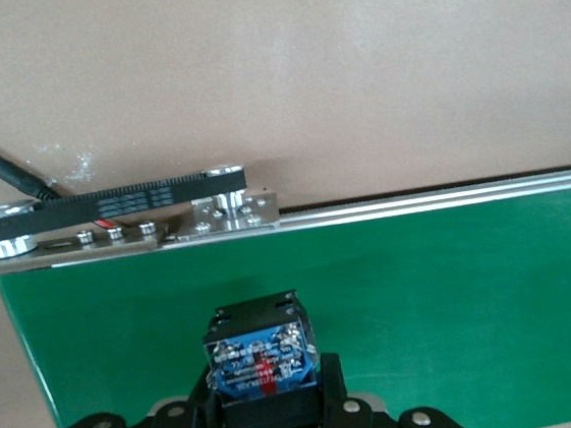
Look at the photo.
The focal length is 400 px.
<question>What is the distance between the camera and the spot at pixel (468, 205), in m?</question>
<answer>0.184</answer>
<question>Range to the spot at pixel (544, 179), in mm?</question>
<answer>193</answer>
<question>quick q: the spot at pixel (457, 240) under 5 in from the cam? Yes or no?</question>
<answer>no</answer>
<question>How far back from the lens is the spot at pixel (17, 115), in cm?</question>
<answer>22.5</answer>
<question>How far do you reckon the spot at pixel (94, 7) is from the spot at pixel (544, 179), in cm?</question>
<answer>24.8</answer>
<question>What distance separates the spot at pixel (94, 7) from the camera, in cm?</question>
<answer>21.3</answer>
